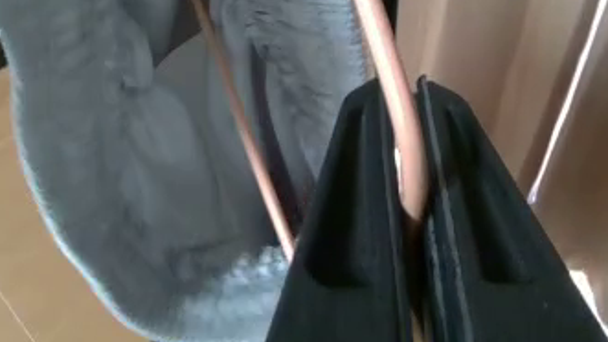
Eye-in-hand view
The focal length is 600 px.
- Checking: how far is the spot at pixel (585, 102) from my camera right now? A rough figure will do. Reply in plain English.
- That's 33 inches.
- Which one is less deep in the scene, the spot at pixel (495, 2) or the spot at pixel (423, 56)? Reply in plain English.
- It looks like the spot at pixel (495, 2) is nearer.
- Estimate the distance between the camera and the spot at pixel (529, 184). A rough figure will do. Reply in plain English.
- 41 inches from the camera.
